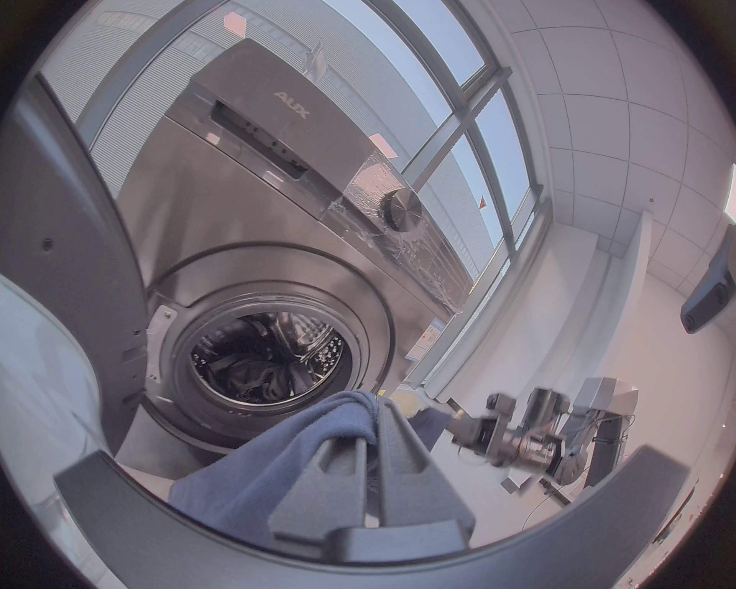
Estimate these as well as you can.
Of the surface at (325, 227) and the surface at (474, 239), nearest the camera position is the surface at (325, 227).
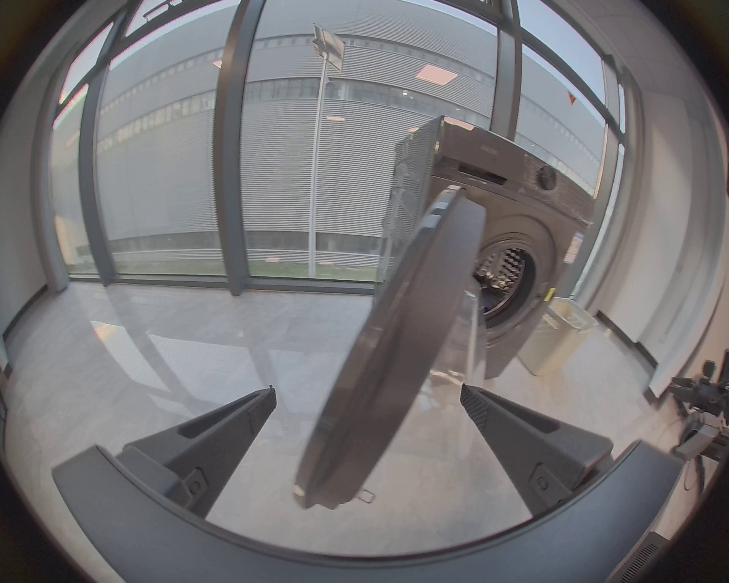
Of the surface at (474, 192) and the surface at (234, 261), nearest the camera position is the surface at (474, 192).
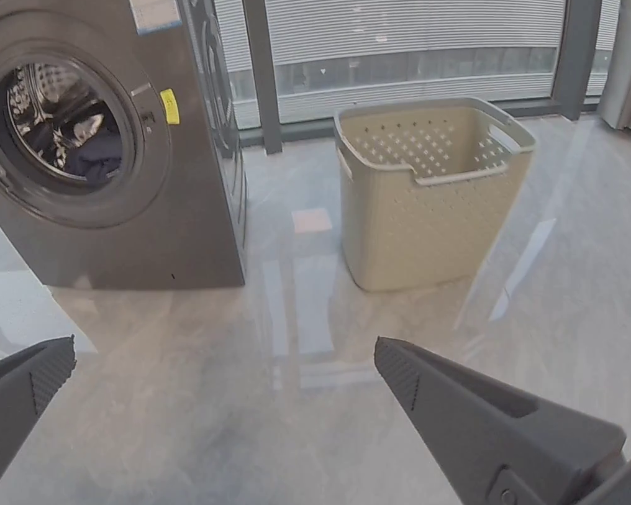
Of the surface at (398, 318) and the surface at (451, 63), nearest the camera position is the surface at (398, 318).
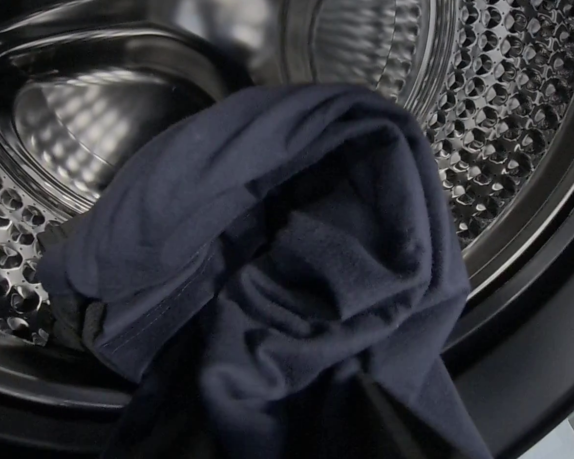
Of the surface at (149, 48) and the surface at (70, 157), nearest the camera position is the surface at (149, 48).
